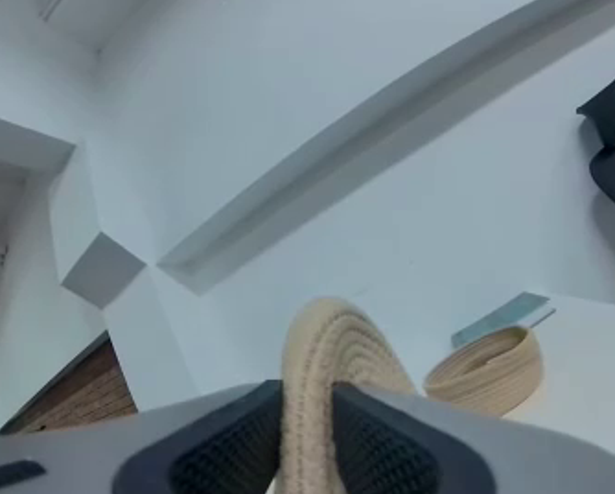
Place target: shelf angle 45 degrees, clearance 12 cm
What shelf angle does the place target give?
45 degrees

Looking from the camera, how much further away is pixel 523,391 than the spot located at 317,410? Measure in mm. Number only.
248

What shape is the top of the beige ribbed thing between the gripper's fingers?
Rounded, like an arch

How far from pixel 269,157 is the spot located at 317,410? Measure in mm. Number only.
813

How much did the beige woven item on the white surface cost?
I can't tell its price from the photo.

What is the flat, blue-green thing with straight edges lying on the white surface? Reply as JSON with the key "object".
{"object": "flat blue-green rectangular piece"}

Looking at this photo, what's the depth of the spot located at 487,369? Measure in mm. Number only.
368

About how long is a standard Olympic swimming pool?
A standard Olympic swimming pool is 50 metres long.

